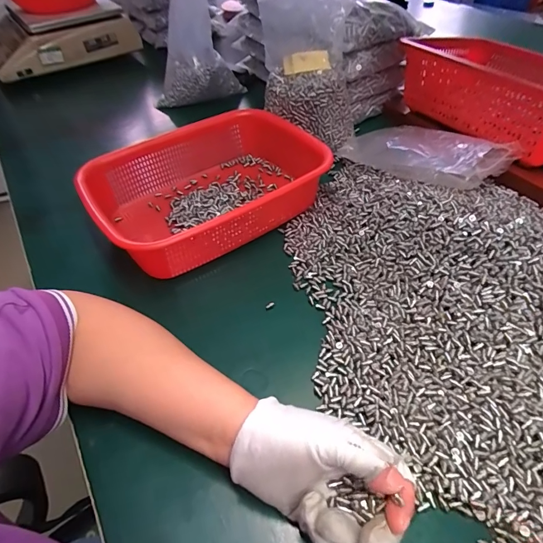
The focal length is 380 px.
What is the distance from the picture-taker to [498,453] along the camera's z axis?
283mm

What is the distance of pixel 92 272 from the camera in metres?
0.50

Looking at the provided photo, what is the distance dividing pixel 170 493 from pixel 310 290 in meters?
0.23

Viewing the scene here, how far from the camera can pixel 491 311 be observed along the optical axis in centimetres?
33.5

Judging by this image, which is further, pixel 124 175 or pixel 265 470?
pixel 124 175

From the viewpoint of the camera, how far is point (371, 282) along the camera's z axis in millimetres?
408

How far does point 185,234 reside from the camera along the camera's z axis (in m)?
0.37

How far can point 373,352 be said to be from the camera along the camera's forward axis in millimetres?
348

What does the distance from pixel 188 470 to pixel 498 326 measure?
285 mm

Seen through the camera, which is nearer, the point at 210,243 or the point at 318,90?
the point at 210,243

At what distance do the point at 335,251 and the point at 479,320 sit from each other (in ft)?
0.55

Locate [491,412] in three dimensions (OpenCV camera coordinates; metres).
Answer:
(0.173, 0.110, 0.295)

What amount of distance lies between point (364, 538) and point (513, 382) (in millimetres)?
181

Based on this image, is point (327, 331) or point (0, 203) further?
point (0, 203)

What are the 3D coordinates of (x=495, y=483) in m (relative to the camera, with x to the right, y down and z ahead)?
(0.162, 0.154, 0.273)

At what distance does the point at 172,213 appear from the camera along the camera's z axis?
491mm

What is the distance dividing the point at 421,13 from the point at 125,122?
94.9 centimetres

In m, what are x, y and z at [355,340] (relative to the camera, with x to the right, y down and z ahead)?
(0.080, 0.065, 0.358)

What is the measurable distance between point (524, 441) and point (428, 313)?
0.12 m

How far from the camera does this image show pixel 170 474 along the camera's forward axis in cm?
29.5

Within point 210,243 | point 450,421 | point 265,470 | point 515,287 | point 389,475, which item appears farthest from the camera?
point 210,243

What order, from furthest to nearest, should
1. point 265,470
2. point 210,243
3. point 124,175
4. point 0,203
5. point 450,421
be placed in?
1. point 0,203
2. point 124,175
3. point 210,243
4. point 450,421
5. point 265,470

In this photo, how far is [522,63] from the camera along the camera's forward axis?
64.3 centimetres
